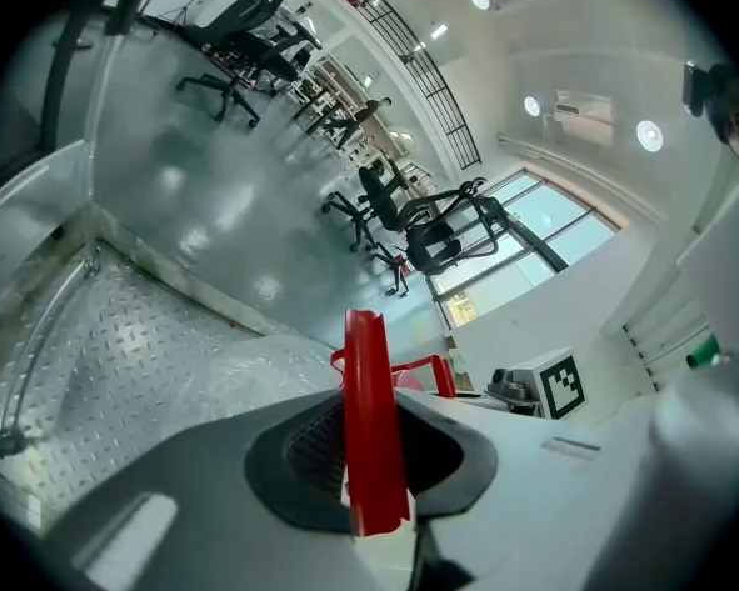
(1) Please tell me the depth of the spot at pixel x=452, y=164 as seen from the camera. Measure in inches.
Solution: 194.1 in
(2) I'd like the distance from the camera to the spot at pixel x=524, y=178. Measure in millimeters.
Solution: 4022 mm
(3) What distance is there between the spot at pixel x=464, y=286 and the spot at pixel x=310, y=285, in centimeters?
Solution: 384.9 cm
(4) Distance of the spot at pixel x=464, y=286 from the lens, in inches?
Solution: 152.5 in
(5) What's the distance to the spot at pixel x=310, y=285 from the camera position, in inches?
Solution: 32.3 in
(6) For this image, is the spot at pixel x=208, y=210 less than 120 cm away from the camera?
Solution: yes
